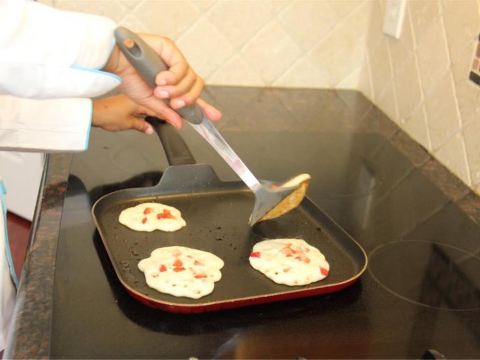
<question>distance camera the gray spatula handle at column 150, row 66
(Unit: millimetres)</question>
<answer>1033 millimetres</answer>
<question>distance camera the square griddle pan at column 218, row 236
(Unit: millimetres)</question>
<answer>1133 millimetres</answer>
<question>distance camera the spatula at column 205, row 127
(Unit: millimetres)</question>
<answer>1125 millimetres</answer>
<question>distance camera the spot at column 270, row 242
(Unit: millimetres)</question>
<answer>1115 millimetres</answer>
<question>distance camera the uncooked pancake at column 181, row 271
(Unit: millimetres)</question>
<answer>1030 millimetres</answer>
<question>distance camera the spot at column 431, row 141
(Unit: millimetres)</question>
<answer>1403 millimetres</answer>
